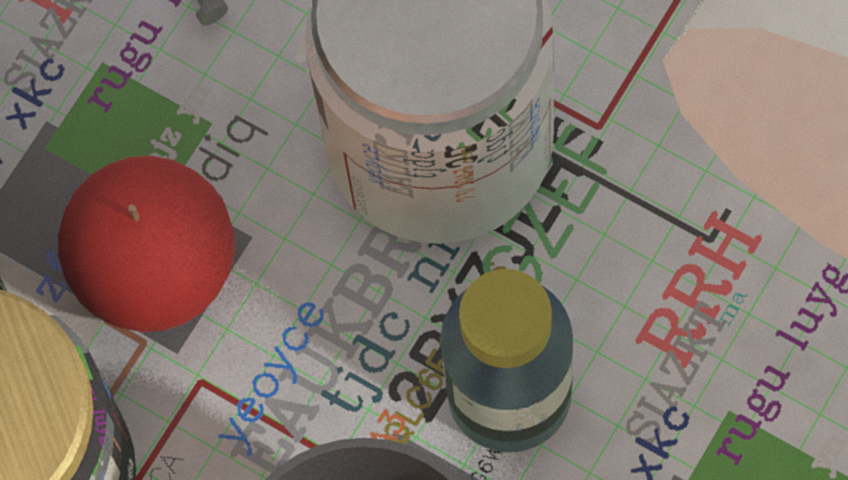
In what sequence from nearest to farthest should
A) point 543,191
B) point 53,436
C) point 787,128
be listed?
point 787,128 < point 53,436 < point 543,191

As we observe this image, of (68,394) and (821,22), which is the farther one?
(68,394)

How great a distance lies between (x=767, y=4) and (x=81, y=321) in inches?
22.16

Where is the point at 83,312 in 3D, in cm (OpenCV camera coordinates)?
(-12.3, 2.6, 108.8)

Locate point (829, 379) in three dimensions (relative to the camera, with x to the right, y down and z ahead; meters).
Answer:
(0.144, 0.049, 1.069)

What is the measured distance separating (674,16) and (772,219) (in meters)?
0.09

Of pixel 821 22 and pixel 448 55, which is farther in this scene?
pixel 448 55

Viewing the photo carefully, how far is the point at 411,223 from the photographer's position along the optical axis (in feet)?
3.50

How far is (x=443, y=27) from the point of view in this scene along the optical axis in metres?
0.99

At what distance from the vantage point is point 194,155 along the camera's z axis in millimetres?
1106

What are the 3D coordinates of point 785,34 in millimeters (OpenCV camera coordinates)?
(67, -38, 555)

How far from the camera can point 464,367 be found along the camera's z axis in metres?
1.00

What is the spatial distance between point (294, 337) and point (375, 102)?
133 mm

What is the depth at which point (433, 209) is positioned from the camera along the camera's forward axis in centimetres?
105.0

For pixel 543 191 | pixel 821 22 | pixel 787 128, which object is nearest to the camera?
pixel 821 22

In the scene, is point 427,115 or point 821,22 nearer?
point 821,22

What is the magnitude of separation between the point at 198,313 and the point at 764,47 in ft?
1.71

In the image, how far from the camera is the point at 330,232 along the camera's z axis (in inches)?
43.08

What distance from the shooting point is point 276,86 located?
43.83 inches

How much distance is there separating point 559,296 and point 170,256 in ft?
0.47

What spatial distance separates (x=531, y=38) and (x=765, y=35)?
1.401 feet

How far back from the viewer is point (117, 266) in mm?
1037

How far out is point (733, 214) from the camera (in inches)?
42.92
